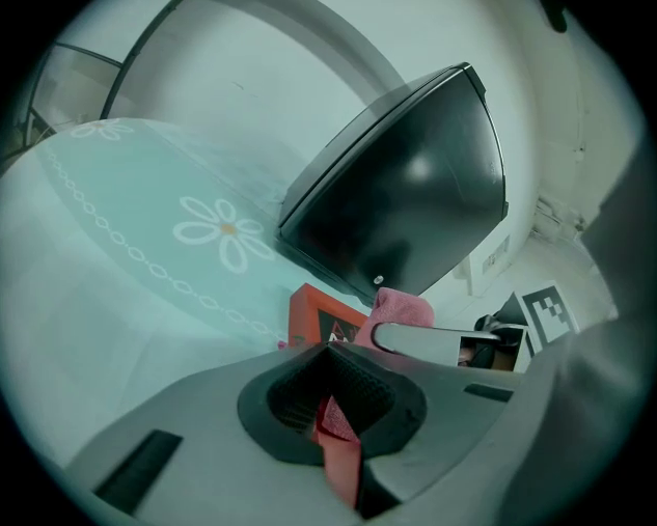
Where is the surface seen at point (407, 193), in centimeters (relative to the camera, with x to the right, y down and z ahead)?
(12.2, -10.8, 21.7)

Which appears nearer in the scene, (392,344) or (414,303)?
(392,344)

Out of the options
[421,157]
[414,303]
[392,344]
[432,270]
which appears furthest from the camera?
[432,270]

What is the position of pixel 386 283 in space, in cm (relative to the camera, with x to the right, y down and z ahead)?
(12.8, 4.6, 33.2)

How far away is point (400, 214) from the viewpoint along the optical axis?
237 millimetres

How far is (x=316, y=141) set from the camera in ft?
2.007

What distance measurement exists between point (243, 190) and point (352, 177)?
262mm

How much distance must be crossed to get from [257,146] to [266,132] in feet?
0.245

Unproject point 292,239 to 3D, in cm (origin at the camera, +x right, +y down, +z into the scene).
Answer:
(-5.6, -3.7, 23.5)

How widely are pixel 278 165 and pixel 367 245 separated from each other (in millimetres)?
640

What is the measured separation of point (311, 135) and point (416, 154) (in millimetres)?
623

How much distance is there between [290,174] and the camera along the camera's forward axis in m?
0.675

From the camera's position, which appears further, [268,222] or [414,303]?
[268,222]

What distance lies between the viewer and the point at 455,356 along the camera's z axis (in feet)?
0.270

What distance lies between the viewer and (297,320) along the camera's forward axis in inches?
6.31

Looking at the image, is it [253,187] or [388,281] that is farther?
[253,187]

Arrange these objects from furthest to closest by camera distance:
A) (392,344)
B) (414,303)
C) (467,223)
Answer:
(467,223), (414,303), (392,344)

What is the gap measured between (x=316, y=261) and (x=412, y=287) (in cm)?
26.4

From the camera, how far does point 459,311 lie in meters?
2.035

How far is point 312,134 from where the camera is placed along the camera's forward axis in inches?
23.27

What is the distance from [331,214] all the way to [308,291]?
0.376ft

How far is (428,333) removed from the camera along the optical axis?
10.2cm

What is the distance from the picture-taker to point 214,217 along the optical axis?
189 millimetres
